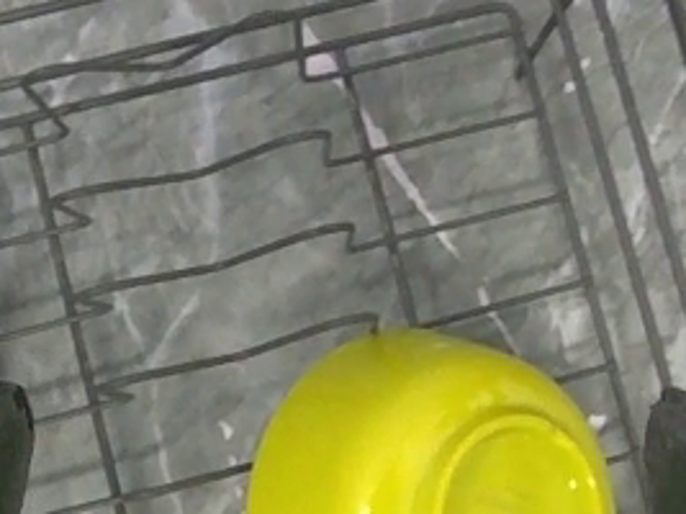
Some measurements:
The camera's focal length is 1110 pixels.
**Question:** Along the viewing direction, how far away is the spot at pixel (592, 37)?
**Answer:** About 40.7 cm.

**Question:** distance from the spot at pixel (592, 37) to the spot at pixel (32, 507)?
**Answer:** roughly 26.1 cm

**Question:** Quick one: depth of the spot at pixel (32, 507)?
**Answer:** About 38.4 cm from the camera.

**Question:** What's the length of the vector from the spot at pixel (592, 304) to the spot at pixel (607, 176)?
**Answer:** It comes to 5.1 cm.

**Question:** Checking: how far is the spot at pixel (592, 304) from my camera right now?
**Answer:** I'd say 37.7 cm.

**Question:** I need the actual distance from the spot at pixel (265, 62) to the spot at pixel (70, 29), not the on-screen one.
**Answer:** roughly 7.4 cm

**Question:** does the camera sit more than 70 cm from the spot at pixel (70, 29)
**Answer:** no

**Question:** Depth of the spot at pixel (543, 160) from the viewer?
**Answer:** Somewhere near 40.0 cm.

